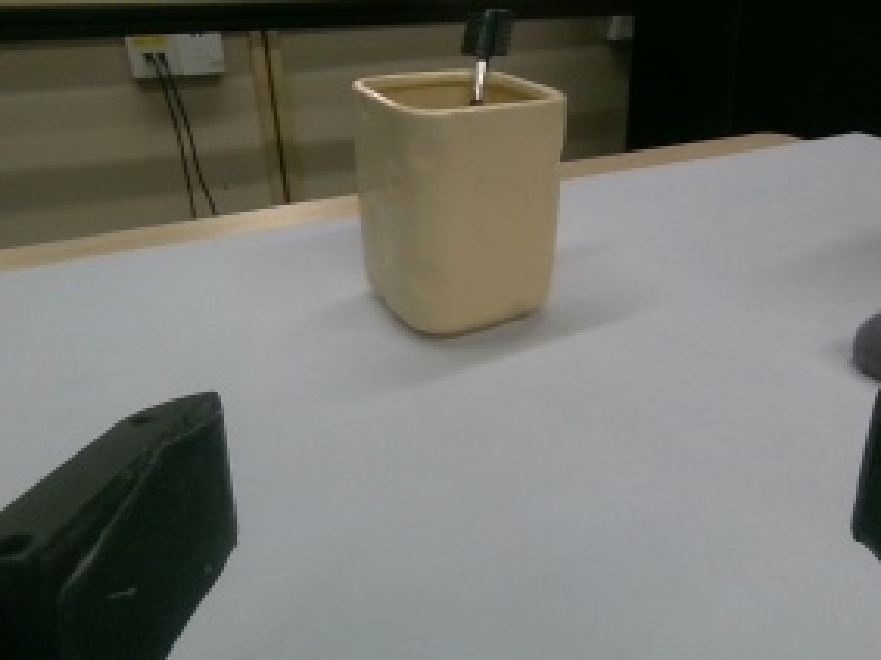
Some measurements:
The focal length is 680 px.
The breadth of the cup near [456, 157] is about 3.7 in.
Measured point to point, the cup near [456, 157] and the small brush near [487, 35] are 4.0 in apart.
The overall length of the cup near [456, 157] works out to 5.3 in.
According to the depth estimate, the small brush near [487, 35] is 13.4 in from the camera.
